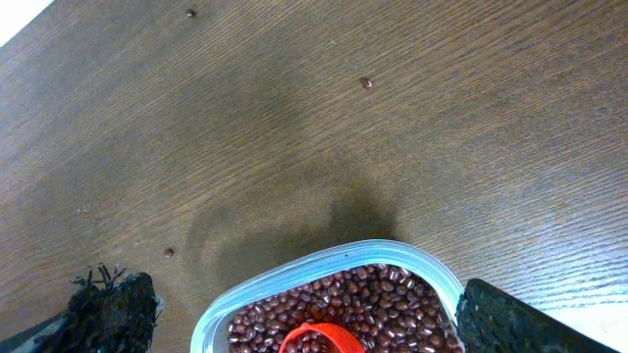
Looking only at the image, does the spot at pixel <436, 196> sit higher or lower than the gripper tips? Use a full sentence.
In the image, the spot at pixel <436, 196> appears higher than the gripper tips.
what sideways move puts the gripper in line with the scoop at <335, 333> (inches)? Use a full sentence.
The lateral shift required before the jaws line up with the scoop at <335, 333> is 0.5 in to the right.
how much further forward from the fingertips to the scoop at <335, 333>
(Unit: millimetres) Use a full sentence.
The forward offset of the scoop at <335, 333> from the gripper's fingertips along the approach axis is 61 mm.
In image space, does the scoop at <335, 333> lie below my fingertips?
Yes.
